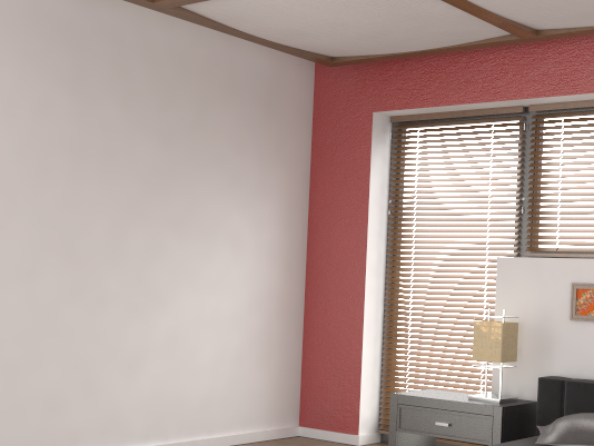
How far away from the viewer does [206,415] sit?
585 cm

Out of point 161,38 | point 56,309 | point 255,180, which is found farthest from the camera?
point 255,180

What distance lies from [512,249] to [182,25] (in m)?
2.28

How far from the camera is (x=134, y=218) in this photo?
547 centimetres

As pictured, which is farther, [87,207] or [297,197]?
[297,197]

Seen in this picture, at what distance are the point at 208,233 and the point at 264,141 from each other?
2.43ft

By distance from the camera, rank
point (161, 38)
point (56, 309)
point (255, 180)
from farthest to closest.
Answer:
point (255, 180) > point (161, 38) > point (56, 309)

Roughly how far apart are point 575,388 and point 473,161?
1.65 m

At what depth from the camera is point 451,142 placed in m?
6.13

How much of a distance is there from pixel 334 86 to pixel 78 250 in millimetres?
2140

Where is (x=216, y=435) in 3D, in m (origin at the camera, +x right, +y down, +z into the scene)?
(-0.48, 1.27, 5.90)

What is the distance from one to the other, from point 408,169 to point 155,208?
166 cm

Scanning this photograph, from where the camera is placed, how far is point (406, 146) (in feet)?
20.9

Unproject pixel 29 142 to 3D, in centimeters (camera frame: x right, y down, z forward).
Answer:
(-130, -39, 500)

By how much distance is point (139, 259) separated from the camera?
216 inches

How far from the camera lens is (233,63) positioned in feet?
19.8

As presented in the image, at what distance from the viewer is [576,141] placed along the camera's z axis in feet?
18.2

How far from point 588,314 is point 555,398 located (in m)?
0.49

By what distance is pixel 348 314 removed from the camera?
20.5 feet

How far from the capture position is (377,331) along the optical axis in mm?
6284

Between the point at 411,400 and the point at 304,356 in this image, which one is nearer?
the point at 411,400

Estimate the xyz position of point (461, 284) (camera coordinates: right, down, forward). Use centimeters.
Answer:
(99, 37, 591)

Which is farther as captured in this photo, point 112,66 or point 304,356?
point 304,356
